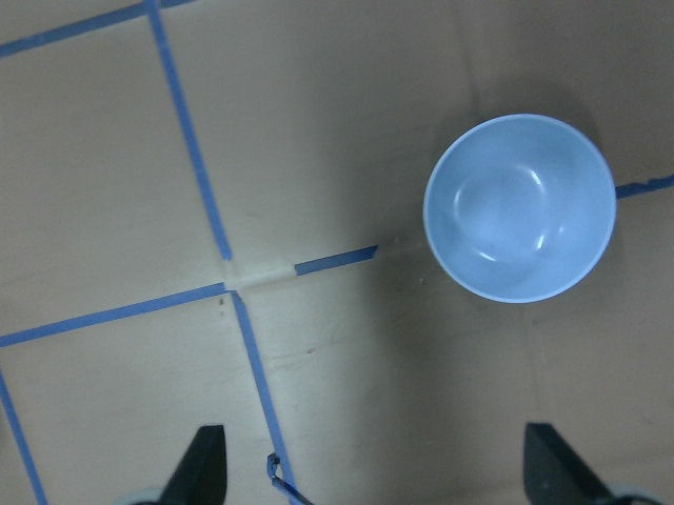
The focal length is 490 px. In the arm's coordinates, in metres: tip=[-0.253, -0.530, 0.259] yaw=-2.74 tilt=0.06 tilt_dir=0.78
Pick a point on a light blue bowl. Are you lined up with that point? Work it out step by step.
Light blue bowl: pixel (520, 199)
Where the gripper would land: (370, 282)
Gap right in the image ≈ 0.122 m
Gap up in the image ≈ 0.071 m
Image right, in the arm's axes = (cos(yaw), sin(yaw)) = (cos(-2.74), sin(-2.74)) = (-0.920, -0.391)
Image up, in the arm's axes = (-sin(yaw), cos(yaw)) = (0.391, -0.920)
Move = gap right * image right + gap up * image up = 0.122 * (-0.920, -0.391) + 0.071 * (0.391, -0.920) = (-0.084, -0.113) m
New position = tip + move = (-0.253, -0.530) + (-0.084, -0.113) = (-0.337, -0.643) m
Length of the move = sqrt((-0.084)^2 + (-0.113)^2) = 0.141 m
Lined up (within 0.02 m)? 0.141 >= 0.02, so no
